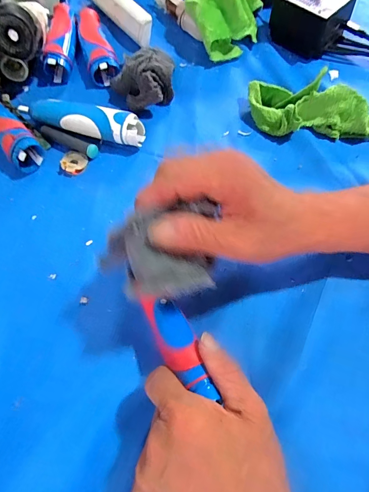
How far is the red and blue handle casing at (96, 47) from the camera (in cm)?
37.8
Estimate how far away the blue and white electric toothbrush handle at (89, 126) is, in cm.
32.8
